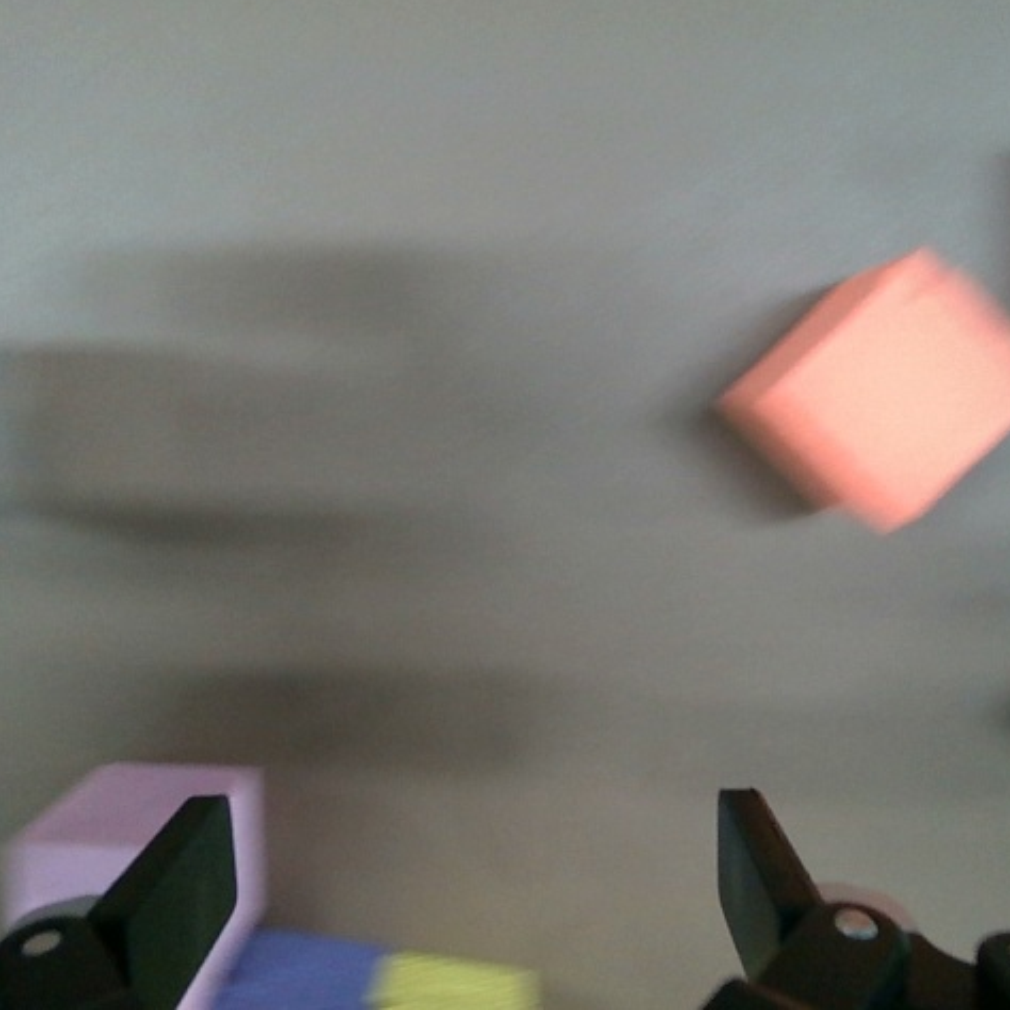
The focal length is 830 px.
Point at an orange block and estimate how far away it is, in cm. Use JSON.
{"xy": [904, 376], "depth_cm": 25.2}
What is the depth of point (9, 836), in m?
0.335
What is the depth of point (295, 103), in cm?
29.8
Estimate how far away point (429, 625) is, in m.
0.321
